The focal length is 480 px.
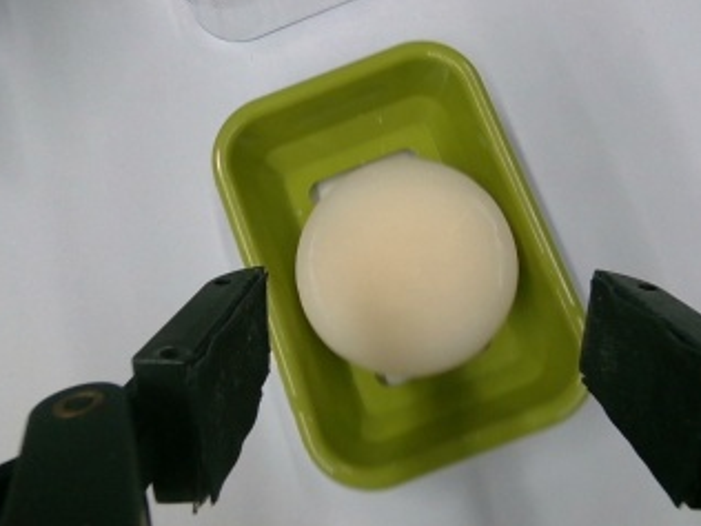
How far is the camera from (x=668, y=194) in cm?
17.7

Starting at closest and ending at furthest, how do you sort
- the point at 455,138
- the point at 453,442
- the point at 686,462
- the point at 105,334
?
the point at 686,462 < the point at 453,442 < the point at 455,138 < the point at 105,334

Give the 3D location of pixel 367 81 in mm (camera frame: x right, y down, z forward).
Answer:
(6, -61, 162)

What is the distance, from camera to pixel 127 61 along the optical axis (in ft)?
0.704

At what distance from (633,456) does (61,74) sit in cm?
27.9

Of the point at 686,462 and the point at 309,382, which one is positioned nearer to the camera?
the point at 686,462

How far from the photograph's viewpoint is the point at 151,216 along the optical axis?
20.2 cm

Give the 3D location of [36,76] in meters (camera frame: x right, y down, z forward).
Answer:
(-0.138, -0.082, 0.219)

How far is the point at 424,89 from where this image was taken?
0.171 meters

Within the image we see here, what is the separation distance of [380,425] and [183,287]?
9.5cm

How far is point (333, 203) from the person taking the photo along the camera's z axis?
14.5 centimetres

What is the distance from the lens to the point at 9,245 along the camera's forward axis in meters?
0.209

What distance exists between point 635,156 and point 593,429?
4.14 inches

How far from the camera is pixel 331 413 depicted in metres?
0.154

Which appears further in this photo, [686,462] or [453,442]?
[453,442]

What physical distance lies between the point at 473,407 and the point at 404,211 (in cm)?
6.9

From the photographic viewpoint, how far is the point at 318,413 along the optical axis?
0.147 meters

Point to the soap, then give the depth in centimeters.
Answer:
(407, 263), 13.7 centimeters
